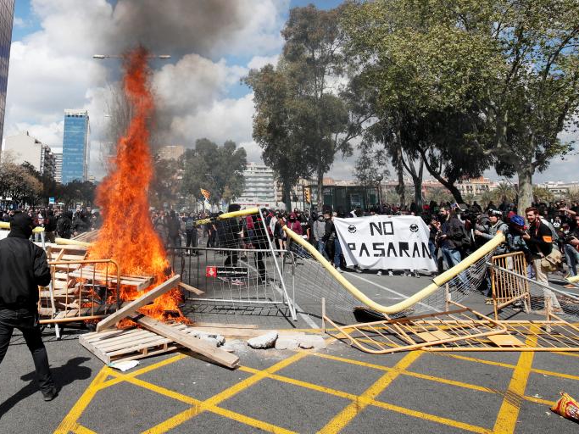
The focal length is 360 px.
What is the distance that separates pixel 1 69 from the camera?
65.3 m

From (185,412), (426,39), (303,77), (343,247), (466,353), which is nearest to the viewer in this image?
(185,412)

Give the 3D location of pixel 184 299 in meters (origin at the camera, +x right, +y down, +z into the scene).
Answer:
(-2.02, 1.59, 6.77)

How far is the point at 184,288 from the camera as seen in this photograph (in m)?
6.87

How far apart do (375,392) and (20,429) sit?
3143 mm

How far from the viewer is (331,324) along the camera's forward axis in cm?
573

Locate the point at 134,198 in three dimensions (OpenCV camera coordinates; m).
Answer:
(-3.10, -0.36, 7.01)

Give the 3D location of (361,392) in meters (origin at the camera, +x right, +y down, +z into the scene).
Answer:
(0.72, 1.75, 3.57)

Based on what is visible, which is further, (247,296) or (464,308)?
(247,296)

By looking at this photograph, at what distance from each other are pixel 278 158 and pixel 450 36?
16329 millimetres

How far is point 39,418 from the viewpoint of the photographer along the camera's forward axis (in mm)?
3007

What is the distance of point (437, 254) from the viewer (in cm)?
1113

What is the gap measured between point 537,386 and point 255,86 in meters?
27.5

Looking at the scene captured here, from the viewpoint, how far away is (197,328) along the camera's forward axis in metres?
5.33

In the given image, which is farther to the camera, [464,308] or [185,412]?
[464,308]

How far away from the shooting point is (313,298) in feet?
24.6

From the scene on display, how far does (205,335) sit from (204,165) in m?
65.1

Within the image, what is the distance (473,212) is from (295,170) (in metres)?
19.7

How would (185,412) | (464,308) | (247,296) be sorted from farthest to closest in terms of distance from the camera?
(247,296)
(464,308)
(185,412)

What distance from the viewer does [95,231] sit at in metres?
8.32

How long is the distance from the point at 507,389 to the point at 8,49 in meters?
94.7

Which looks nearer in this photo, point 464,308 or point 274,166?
point 464,308

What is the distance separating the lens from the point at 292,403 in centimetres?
335
